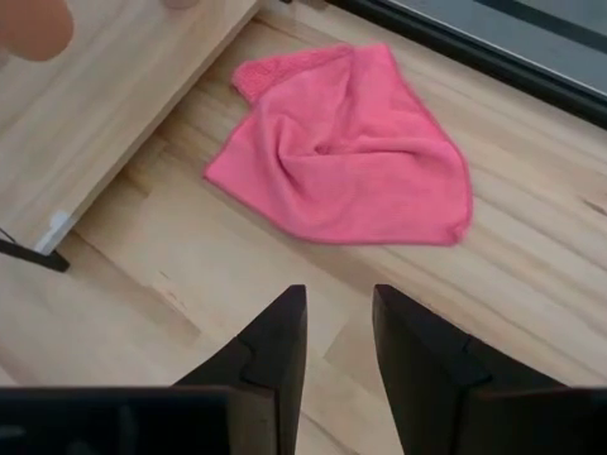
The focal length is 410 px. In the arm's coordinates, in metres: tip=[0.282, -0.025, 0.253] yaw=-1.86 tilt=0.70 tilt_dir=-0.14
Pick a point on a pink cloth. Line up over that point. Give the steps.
Pink cloth: pixel (342, 145)
Spot straight below the gripper: (355, 352)
Gap right in the image: about -0.007 m
Gap up in the image: about 0.198 m
Image right, in the arm's axes = (cos(yaw), sin(yaw)) = (cos(-1.86), sin(-1.86)) = (-0.285, -0.958)
Image up, in the arm's axes = (-sin(yaw), cos(yaw)) = (0.958, -0.285)
Move = gap right * image right + gap up * image up = -0.007 * (-0.285, -0.958) + 0.198 * (0.958, -0.285) = (0.192, -0.050) m
New position = tip + move = (0.282, -0.025) + (0.192, -0.050) = (0.474, -0.075) m
Distance to move = sqrt(0.192^2 + (-0.050)^2) = 0.198 m
Lined up before moving (within 0.02 m)? 0.198 >= 0.02, so no
